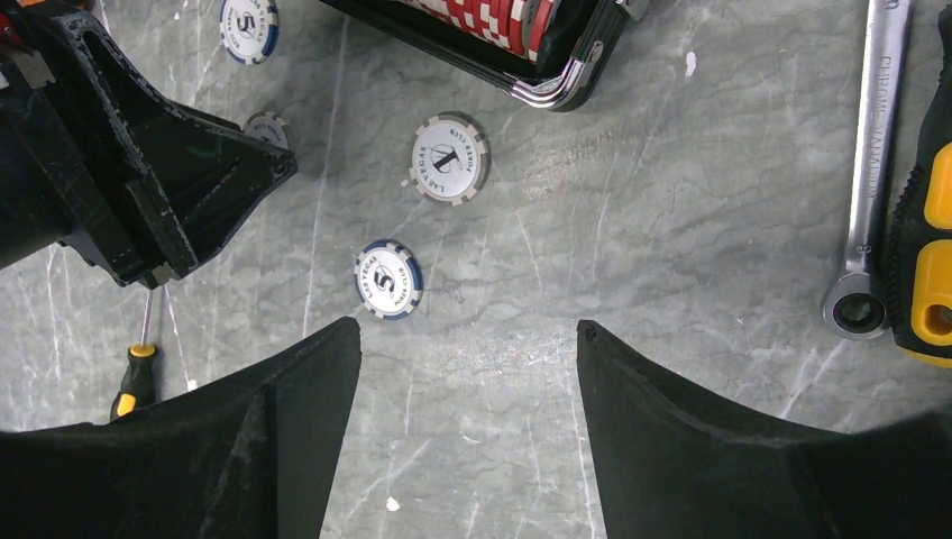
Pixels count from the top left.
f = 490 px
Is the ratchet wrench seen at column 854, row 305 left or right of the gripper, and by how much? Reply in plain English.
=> Centering the tool tip on the ratchet wrench seen at column 854, row 305 calls for a sideways translation of 0.128 m to the right.
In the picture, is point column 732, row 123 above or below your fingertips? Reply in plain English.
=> Point column 732, row 123 appears above the fingertips in the picture.
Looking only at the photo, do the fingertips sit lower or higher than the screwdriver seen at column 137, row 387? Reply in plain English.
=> The fingertips are higher in the photo.
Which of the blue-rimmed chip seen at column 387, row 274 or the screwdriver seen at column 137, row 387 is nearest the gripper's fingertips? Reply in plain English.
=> Of the blue-rimmed chip seen at column 387, row 274 and the screwdriver seen at column 137, row 387, the fingers are closer to the blue-rimmed chip.
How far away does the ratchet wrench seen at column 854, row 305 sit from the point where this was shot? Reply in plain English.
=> Seen from the camera, the ratchet wrench seen at column 854, row 305 lies at a depth of 0.159 m.
